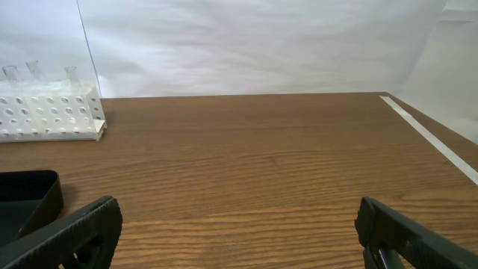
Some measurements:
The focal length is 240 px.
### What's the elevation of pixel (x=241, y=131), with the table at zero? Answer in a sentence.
Its height is 0.0 in.

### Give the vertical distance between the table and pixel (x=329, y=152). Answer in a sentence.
Its height is 0.0 in.

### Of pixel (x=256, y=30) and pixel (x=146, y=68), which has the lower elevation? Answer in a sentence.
Pixel (x=146, y=68) is lower.

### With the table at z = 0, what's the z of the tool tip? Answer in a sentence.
I'd estimate 6.8 in.

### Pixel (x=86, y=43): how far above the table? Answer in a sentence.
It's 4.9 in up.

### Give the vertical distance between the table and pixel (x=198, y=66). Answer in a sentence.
Its height is 2.9 in.

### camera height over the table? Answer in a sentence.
The camera is at 9.8 in.

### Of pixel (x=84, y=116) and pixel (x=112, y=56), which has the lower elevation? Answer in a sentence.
It's pixel (x=84, y=116).

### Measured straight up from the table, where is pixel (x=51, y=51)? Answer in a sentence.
It's 4.3 in up.

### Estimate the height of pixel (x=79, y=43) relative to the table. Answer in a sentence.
Its height is 4.9 in.

